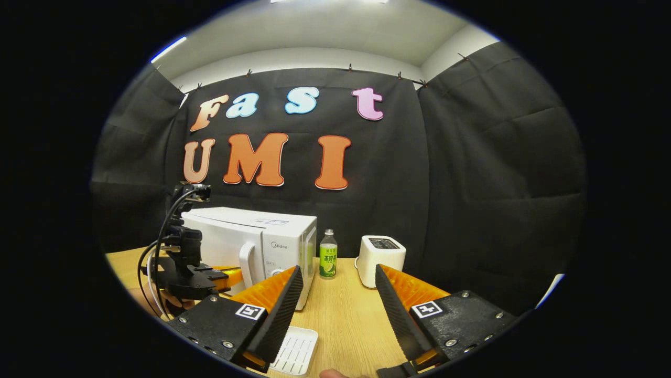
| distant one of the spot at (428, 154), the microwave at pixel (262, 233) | the spot at (428, 154) |
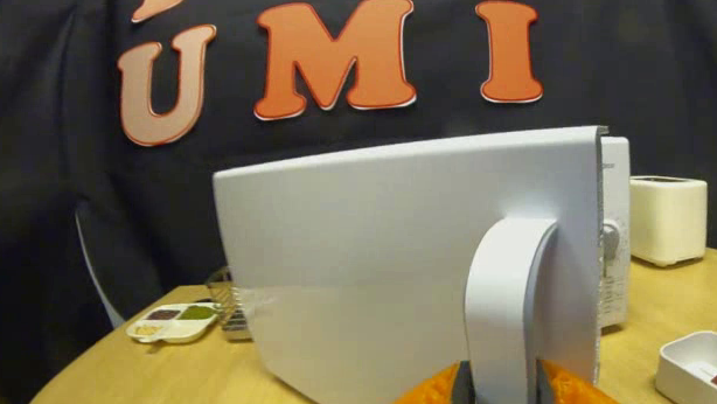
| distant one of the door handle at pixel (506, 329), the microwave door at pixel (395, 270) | the microwave door |
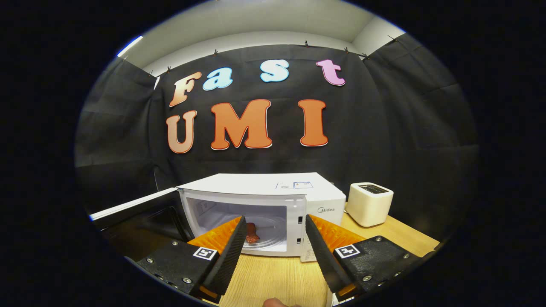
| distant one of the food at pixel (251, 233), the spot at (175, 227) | the food at pixel (251, 233) |
